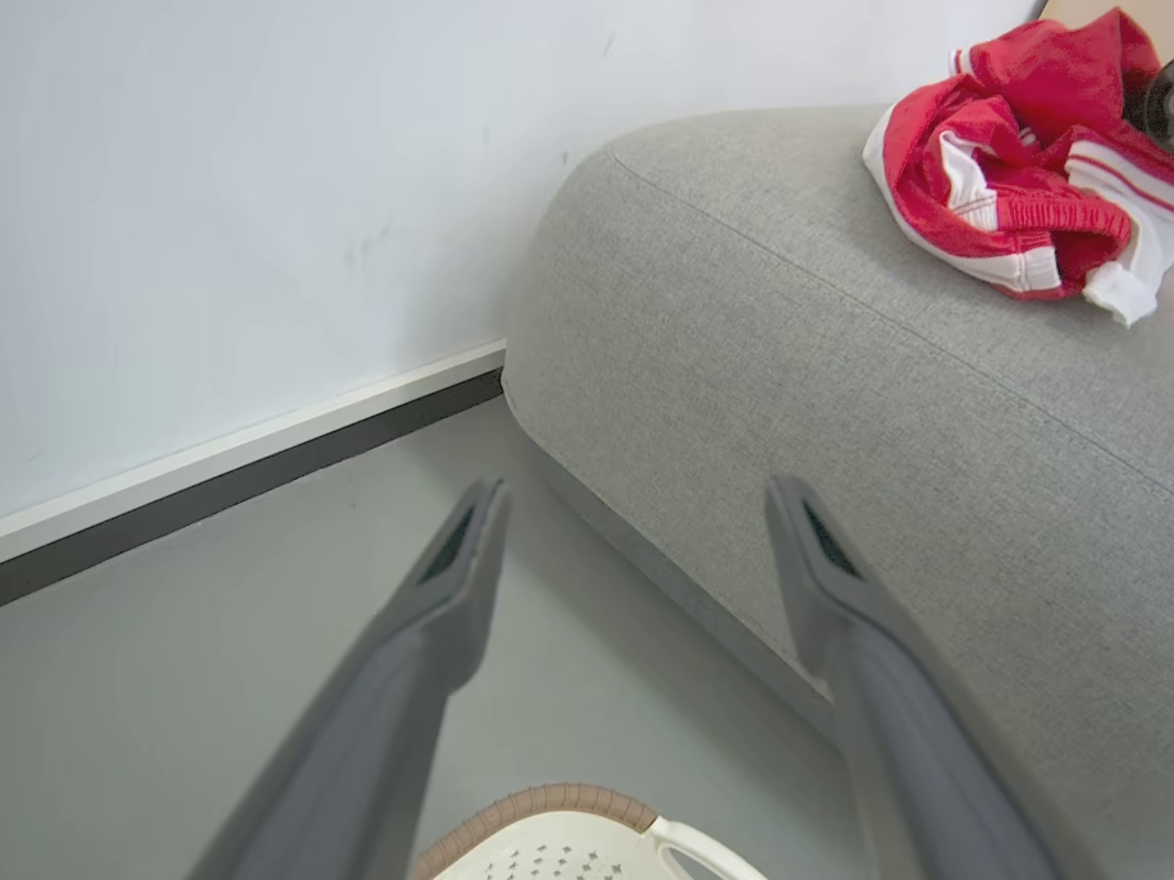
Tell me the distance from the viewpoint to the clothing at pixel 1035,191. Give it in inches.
12.0 inches
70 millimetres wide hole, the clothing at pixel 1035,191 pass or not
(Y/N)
N
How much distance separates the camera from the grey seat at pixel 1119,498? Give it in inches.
10.8 inches
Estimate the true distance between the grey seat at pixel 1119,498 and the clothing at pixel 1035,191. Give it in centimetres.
15.6 centimetres
